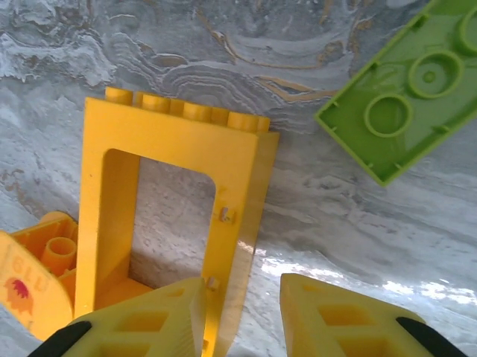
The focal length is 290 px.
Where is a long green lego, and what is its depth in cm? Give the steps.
Location: (413, 96)
Opposite edges: (384, 48), (460, 126)
Size in the image = √((460 − 384)² + (126 − 48)²) = 109 px
True size ≈ 3.1 cm
Distance = focal length × true size ÷ size in the image = 290 × 3.1 ÷ 109 = 8.2 cm
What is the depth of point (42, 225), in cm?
14.4
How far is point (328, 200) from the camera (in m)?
0.110
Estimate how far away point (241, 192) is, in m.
0.087
